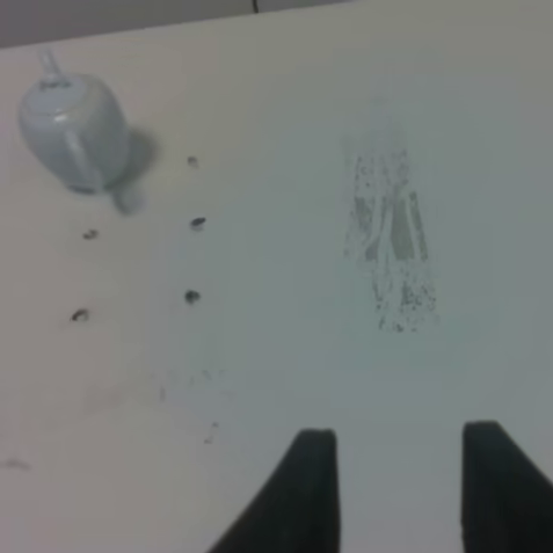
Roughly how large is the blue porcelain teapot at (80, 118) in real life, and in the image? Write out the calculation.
True size ≈ 7.8 cm
Edge pixels: (51, 172), (101, 81)
Apparent size = √((101 − 51)² + (172 − 81)²) = 104 px
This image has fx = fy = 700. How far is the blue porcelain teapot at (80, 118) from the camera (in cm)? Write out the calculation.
Distance from the camera = focal length × true size ÷ apparent size = 700 × 7.8 ÷ 104 = 52.5 cm
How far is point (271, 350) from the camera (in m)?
0.44
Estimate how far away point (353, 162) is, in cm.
54.5
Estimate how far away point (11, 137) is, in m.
0.59
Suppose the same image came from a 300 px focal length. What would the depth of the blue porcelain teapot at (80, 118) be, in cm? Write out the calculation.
Distance from the camera = focal length × true size ÷ apparent size = 300 × 7.8 ÷ 104 = 22.5 cm
